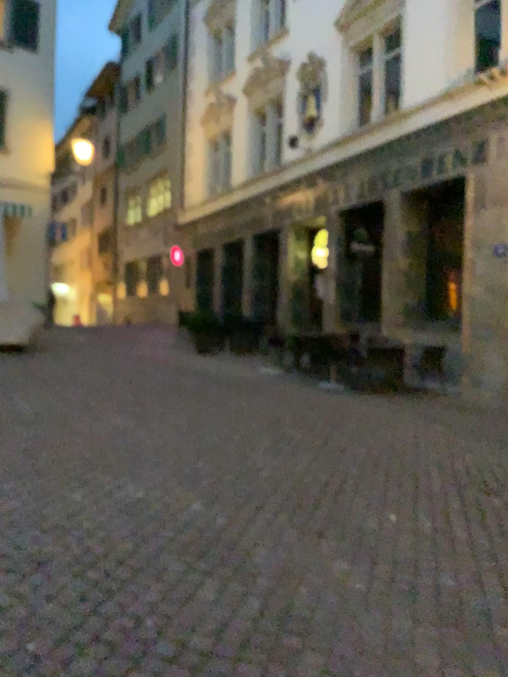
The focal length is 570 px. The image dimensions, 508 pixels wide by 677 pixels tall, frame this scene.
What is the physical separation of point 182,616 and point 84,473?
5.80 feet

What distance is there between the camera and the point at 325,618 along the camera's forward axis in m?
2.43

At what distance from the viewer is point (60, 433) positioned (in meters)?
4.75

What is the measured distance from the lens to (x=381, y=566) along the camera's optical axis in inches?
116

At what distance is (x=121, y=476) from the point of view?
3928mm

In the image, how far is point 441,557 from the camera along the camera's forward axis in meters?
3.11

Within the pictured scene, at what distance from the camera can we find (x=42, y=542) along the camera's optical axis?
113 inches

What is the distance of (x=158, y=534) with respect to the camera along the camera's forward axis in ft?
10.2

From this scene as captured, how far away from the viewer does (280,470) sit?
173 inches

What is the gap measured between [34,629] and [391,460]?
3424 millimetres

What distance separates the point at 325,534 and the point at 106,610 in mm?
1404

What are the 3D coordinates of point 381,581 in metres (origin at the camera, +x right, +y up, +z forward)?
(0.62, -1.22, 2.79)

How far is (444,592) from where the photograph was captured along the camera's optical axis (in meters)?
2.74

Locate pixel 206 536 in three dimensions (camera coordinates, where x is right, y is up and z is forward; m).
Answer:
(-0.25, -1.13, 3.13)

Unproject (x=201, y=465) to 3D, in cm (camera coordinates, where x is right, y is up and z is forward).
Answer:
(-39, -102, 433)
